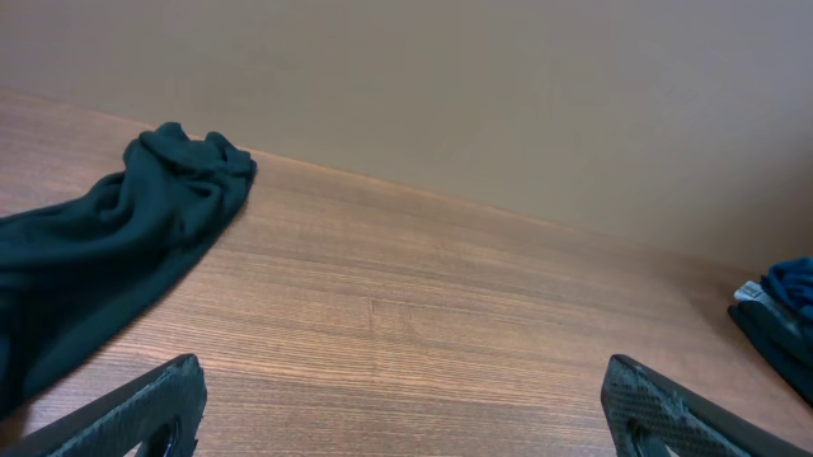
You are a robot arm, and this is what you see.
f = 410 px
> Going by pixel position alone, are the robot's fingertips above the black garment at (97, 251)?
No.
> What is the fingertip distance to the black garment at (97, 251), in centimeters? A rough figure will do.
Roughly 28 centimeters.
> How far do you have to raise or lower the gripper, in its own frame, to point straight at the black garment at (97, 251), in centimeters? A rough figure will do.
Down by 6 centimeters.
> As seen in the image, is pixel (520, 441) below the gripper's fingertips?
Yes.
